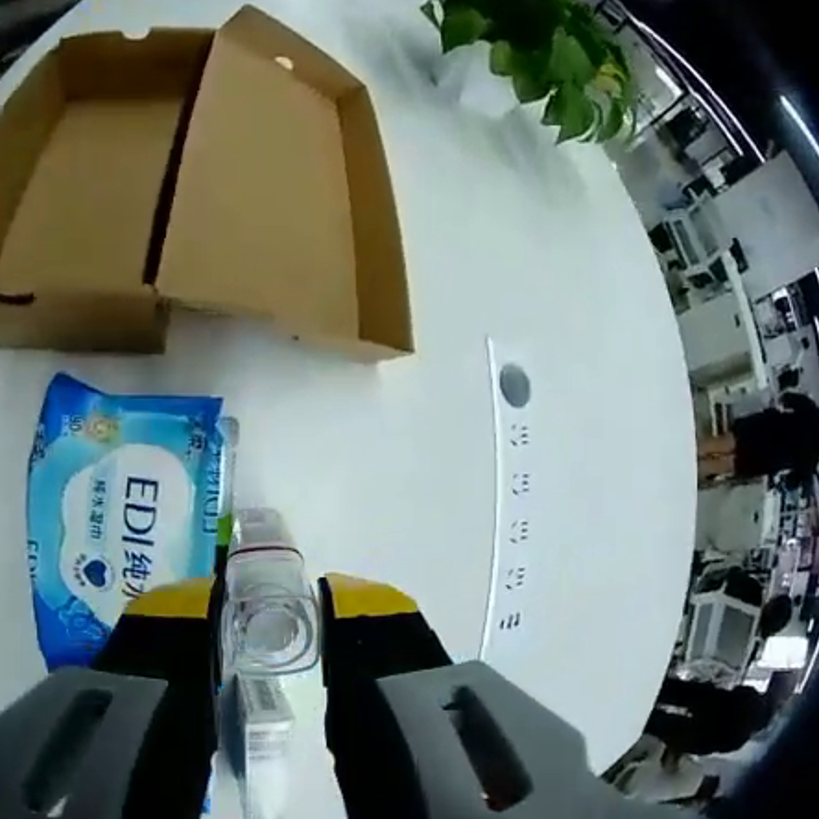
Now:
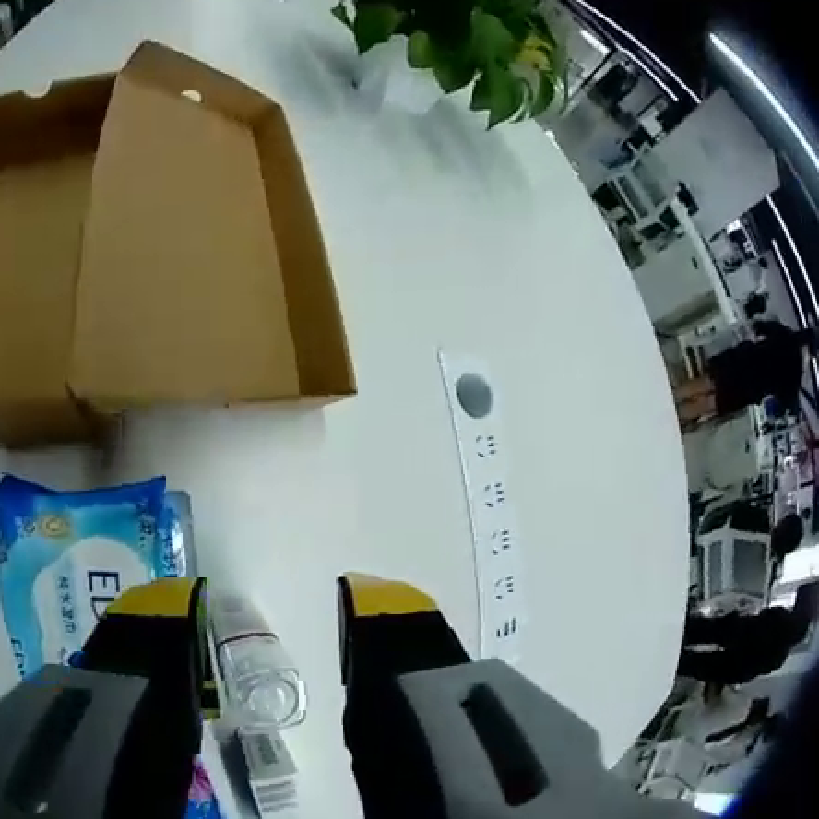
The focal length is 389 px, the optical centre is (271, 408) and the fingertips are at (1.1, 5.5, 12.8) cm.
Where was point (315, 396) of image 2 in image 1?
[375, 344]
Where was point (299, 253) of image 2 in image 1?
[372, 219]
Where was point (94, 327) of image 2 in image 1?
[185, 236]
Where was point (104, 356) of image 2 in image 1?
[187, 265]
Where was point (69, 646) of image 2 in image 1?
[89, 553]
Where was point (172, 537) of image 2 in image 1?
[220, 454]
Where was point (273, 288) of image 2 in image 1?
[344, 243]
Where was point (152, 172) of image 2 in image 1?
[245, 121]
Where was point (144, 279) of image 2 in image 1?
[233, 207]
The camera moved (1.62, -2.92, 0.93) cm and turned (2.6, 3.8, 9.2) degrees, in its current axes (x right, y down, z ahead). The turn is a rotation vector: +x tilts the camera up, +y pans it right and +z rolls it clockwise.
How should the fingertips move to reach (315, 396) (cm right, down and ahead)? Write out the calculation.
In image 1: (375, 344)
Lens distortion: small
Corrected for the turn = (375, 344) rotated by (-2.6, -3.8, -9.2) degrees = (337, 349)
Parallax in y = 349 − 396 = -47 px
Pixels from centre = 349 − 408 = -59 px
Depth = (focal length × move down − pixels from centre × move ahead) ÷ parallax = (389 × (-2.92) − (-59) × 0.93) ÷ (-47) = (-1135.88 − (-54.87)) ÷ (-47) = -1081.01 ÷ (-47) = 23.0 cm
Right of the camera = (x − centre x) × depth ÷ focal length = (315 − 271) × 23.0 ÷ 389 = 2.6 cm
Down from the camera = (y − centre y) × depth ÷ focal length = (396 − 408) × 23.0 ÷ 389 = -0.7 cm
From the fingertips = (right, down, depth) − fingertips = (2.6, -0.7, 23.0) − (1.1, 5.5, 12.8) = (1.5, -6.2, 10.2) cm
Between the fingers? no
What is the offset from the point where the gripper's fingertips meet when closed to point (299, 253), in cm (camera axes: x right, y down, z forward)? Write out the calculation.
In image 1: (372, 219)
Lens distortion: too large to triangulate
Depth by eye ≈ 26.7 cm
Right of the camera ≈ 2.1 cm
Down from the camera ≈ -11.3 cm
From the fingertips = (right, down, depth) − fingertips = (2.1, -11.3, 26.7) − (1.1, 5.5, 12.8) = (1.0, -16.8, 13.9) cm
Between the fingers? no
